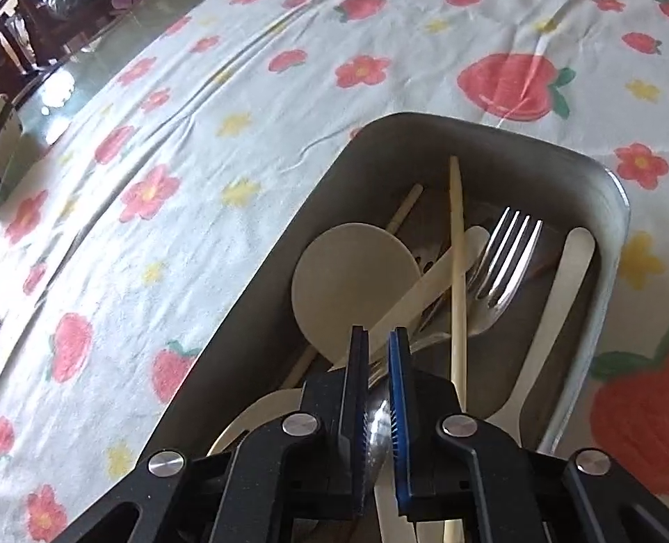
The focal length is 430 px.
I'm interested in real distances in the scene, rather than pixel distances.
What's the distance between point (571, 53) and point (114, 227)? About 36.7 cm.
So how far away from us is the metal tray at pixel (268, 268) in this picture? About 16.7 cm.
Distance from the metal tray at pixel (268, 268) to point (508, 485)? About 12.3 cm.
How far is the round beige spoon at pixel (352, 275) from me, looking through this camera? About 17.9 cm.
which of point (114, 227) and the white spoon at pixel (560, 296) does the camera see from farther away Point (114, 227).
Point (296, 358) and the steel fork at pixel (508, 254): which of them is farther from the lens? Point (296, 358).
Tell me how far into the scene the pale chopstick at pixel (454, 254) sits, measured from the camera. About 17.2 cm.
